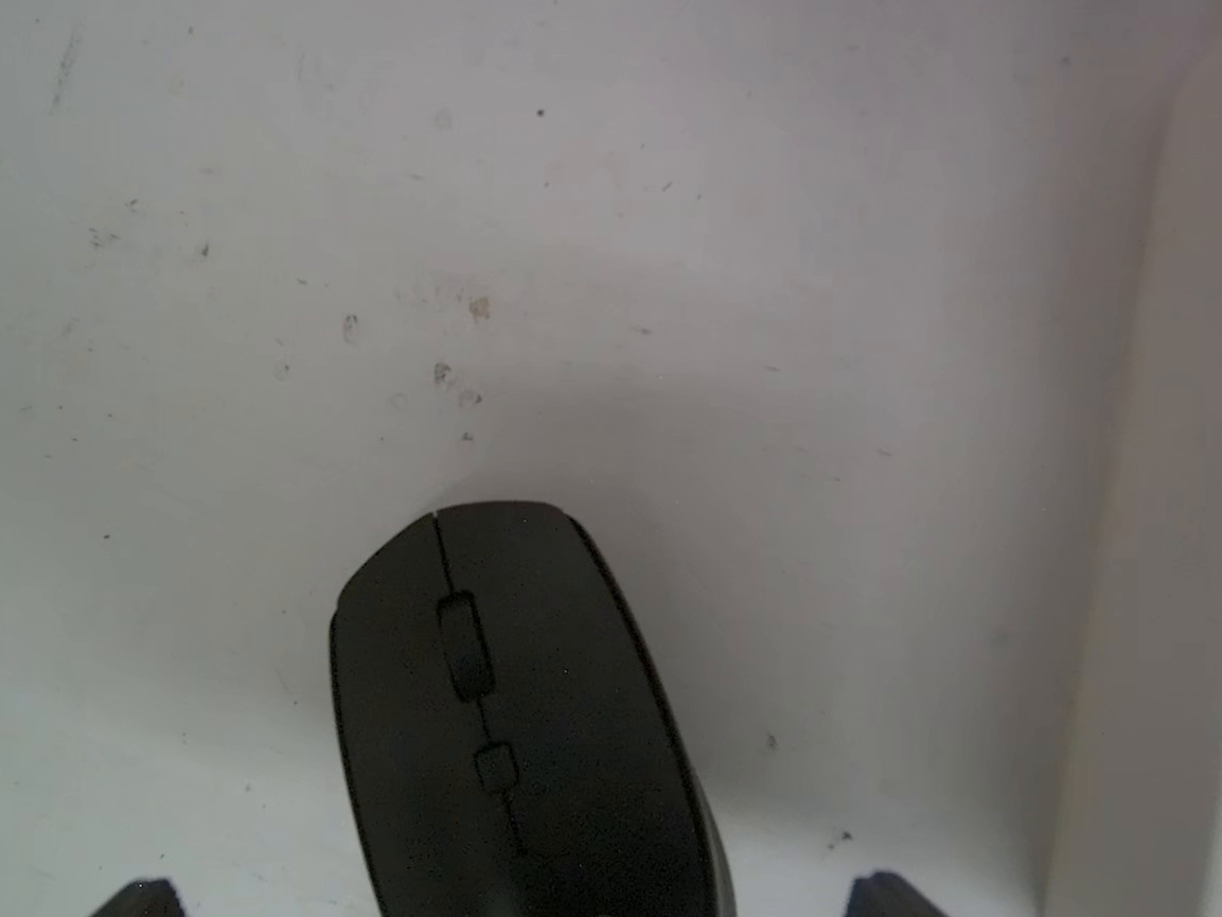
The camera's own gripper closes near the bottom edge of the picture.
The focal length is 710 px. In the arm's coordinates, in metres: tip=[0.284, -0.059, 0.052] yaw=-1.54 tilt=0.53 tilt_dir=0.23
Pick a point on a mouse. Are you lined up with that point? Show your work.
Mouse: pixel (530, 804)
Going straight down, the gripper lands at: (533, 841)
Error right in the image ≈ -0.001 m
Error up in the image ≈ 0.005 m
Image right, in the arm's axes = (cos(yaw), sin(yaw)) = (cos(-1.54), sin(-1.54)) = (0.031, -1.000)
Image up, in the arm's axes = (-sin(yaw), cos(yaw)) = (1.000, 0.031)
Move = error right · image right + error up · image up = -0.001 · (0.031, -1.000) + 0.005 · (1.000, 0.031) = (0.005, 0.001) m
Goal = tip + move = (0.284, -0.059) + (0.005, 0.001) = (0.289, -0.058) m
Distance to move = √(0.005² + 0.001²) = 0.005 m
Lined up (within 0.02 m)? 0.005 < 0.02, so yes
